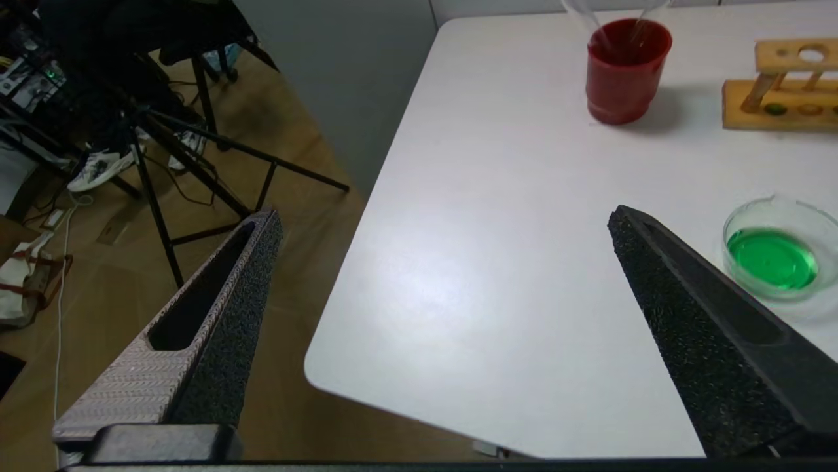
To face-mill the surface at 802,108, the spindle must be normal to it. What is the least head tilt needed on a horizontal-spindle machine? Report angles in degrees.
88
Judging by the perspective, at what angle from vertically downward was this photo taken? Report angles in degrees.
33
